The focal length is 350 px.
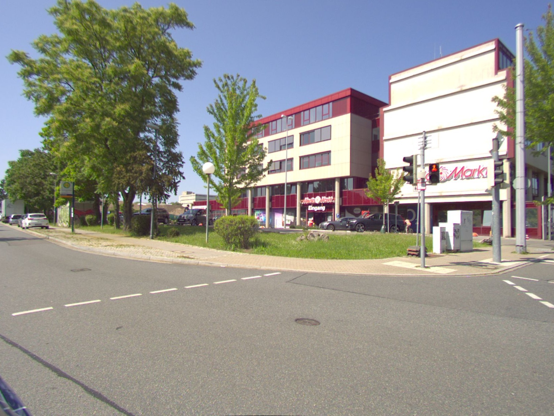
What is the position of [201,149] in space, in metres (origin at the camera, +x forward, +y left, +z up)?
(16.32, 3.60, 2.70)

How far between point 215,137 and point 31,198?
4103cm

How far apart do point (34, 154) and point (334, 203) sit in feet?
138

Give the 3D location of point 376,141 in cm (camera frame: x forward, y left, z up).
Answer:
(4884, -1396, 906)

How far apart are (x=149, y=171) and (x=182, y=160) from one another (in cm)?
237

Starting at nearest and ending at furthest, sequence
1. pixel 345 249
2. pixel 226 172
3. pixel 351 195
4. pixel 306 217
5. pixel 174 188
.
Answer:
pixel 345 249 → pixel 226 172 → pixel 174 188 → pixel 351 195 → pixel 306 217

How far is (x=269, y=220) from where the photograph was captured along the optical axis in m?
59.2

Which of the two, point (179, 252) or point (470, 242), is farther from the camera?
point (470, 242)

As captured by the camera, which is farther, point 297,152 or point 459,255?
point 297,152

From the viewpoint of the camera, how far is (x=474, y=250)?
14840mm

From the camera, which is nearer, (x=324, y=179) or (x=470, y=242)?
(x=470, y=242)

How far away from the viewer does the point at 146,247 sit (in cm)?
1433

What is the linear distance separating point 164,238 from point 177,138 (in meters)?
6.51

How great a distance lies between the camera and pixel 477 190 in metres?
34.6

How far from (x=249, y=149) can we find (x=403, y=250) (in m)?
8.24

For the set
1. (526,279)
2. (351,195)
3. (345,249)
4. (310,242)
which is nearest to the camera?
(526,279)

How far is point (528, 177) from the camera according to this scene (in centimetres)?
1447

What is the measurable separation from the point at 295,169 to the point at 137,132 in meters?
34.0

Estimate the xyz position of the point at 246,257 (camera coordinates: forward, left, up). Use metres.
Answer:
(11.25, 1.00, -1.55)

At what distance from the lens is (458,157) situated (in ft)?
118

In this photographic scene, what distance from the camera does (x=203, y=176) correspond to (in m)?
16.5

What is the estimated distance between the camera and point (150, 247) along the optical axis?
1449 centimetres

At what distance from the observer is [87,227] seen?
31.6 meters
